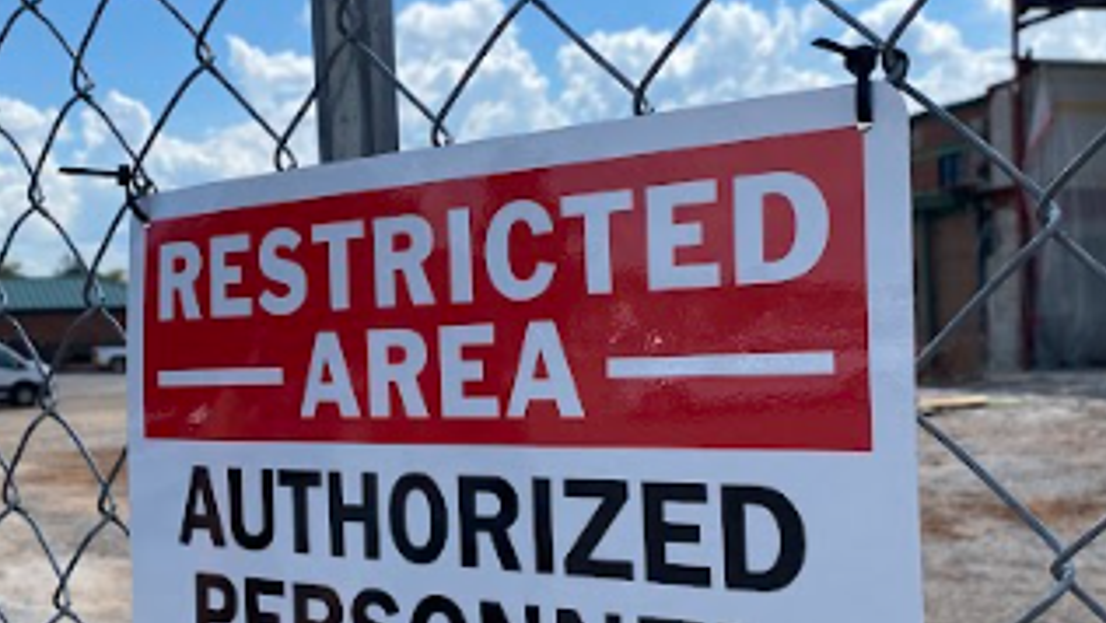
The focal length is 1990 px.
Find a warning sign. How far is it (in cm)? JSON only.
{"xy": [551, 502], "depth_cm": 70.7}
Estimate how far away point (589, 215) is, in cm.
69.6
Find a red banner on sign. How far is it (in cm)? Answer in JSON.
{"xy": [530, 306], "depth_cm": 71.2}
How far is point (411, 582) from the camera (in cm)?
74.4
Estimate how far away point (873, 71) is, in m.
0.642
